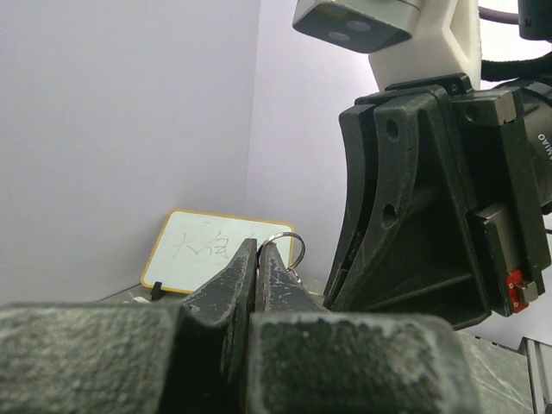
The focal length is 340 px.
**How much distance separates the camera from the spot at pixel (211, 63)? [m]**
0.77

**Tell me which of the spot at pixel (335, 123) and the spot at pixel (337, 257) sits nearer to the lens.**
spot at pixel (337, 257)

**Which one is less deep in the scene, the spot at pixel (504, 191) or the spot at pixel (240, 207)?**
spot at pixel (504, 191)

